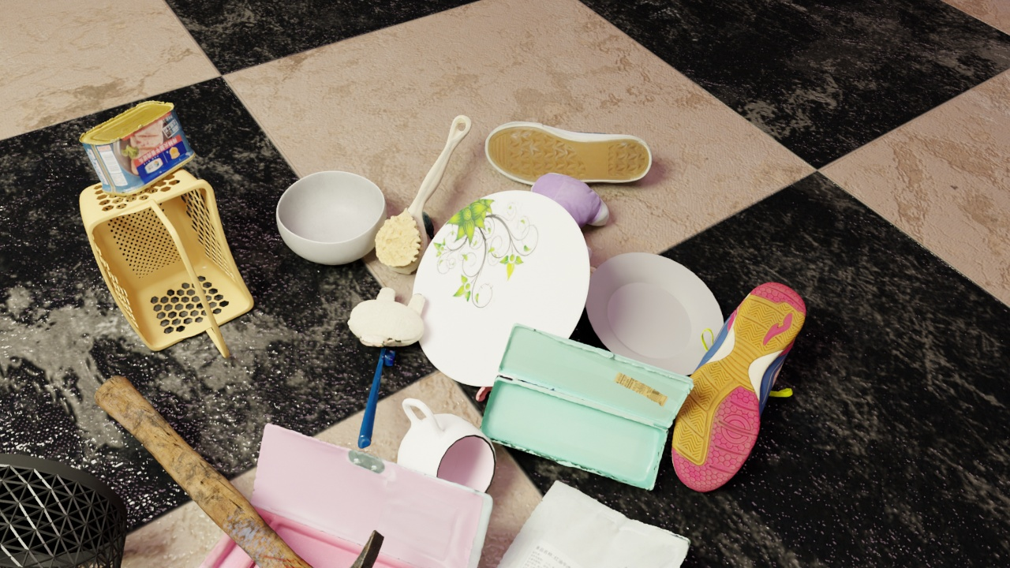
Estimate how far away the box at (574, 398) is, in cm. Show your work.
Edge pixels: (494, 380), (667, 435)
Real span parallel to the image plane ≈ 18.3 cm
Span in the image = sqrt((667 - 494)^2 + (435 - 380)^2) = 182 px
Focal length ≈ 720 px
Distance = focal length * real span / span in the image = 720 * 18.3 / 182 = 72.4 cm
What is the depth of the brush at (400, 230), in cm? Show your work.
Edge pixels: (462, 115), (388, 268)
Real span parallel to the image plane ≈ 22.1 cm
Span in the image = sqrt((462 - 388)^2 + (268 - 115)^2) = 170 px
Distance = focal length * real span / span in the image = 720 * 22.1 / 170 = 93.6 cm
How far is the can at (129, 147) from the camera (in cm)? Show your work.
Edge pixels: (94, 169), (181, 125)
Real span parallel to the image plane ≈ 10.0 cm
Span in the image = sqrt((181 - 94)^2 + (169 - 125)^2) = 97 px
Distance = focal length * real span / span in the image = 720 * 10.0 / 97 = 74.2 cm
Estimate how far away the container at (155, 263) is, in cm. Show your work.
Edge pixels: (161, 178), (228, 357)
Real span parallel to the image plane ≈ 20.6 cm
Span in the image = sqrt((228 - 161)^2 + (357 - 178)^2) = 191 px
Distance = focal length * real span / span in the image = 720 * 20.6 / 191 = 77.7 cm
